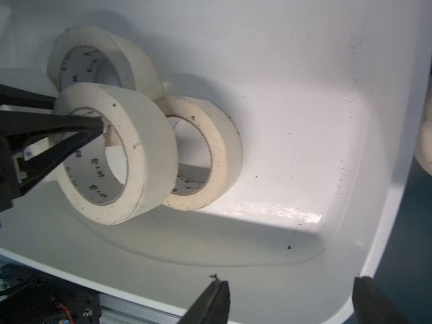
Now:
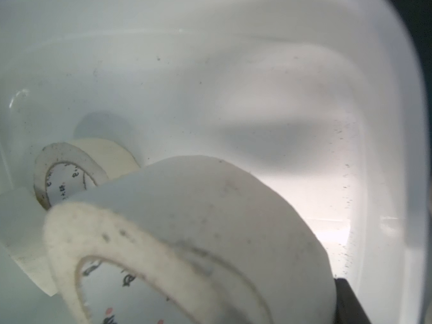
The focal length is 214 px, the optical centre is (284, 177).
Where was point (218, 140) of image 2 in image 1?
[233, 49]
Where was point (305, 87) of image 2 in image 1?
[318, 5]
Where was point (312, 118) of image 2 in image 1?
[321, 36]
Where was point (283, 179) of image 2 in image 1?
[287, 92]
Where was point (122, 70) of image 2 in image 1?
out of view
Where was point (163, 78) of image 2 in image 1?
out of view
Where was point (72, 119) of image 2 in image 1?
[94, 15]
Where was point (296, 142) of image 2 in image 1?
[304, 57]
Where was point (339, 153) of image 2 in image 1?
[339, 70]
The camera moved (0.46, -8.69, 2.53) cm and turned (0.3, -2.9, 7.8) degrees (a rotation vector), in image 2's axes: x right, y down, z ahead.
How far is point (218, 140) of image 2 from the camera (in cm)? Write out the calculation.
In image 1: (233, 49)
Lens distortion: small, but non-square pixels can throw off triangulation
Depth by eye ≈ 21.2 cm
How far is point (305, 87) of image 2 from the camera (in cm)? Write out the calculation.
In image 1: (318, 5)
Lens distortion: small, but non-square pixels can throw off triangulation
Depth by eye ≈ 18.3 cm
